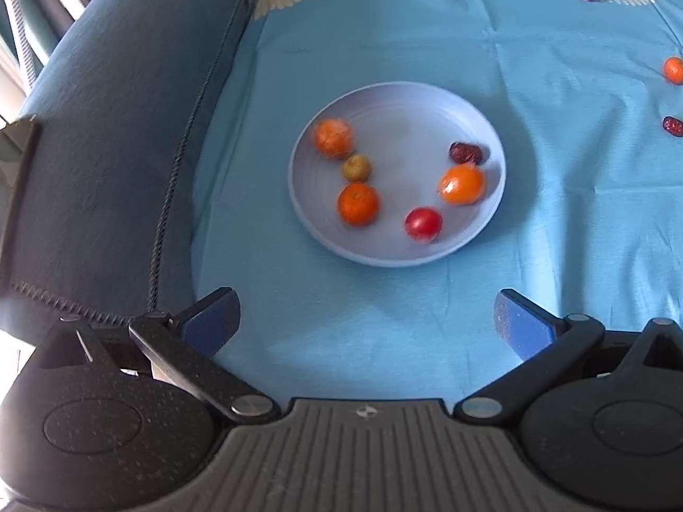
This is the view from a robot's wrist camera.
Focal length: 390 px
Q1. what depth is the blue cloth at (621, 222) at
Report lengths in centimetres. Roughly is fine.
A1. Approximately 32 centimetres

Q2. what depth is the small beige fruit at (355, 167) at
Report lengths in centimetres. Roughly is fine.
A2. Approximately 36 centimetres

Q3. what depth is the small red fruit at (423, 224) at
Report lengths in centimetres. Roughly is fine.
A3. Approximately 32 centimetres

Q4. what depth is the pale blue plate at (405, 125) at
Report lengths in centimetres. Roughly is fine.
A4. Approximately 39 centimetres

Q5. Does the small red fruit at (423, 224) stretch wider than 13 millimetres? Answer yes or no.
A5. Yes

